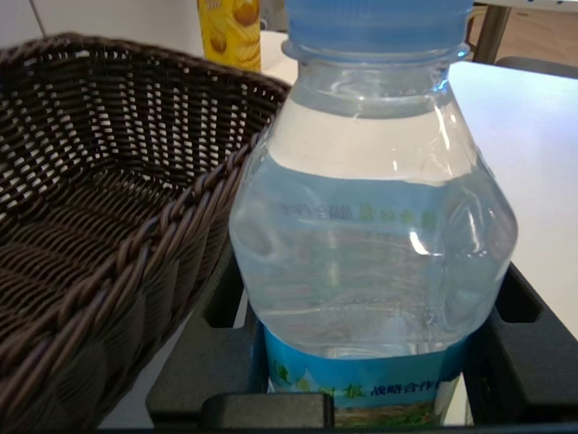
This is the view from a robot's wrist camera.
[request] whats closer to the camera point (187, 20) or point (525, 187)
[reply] Point (525, 187).
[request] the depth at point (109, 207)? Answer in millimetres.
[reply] 315 millimetres.
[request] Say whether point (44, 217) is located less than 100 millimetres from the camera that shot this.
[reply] No.
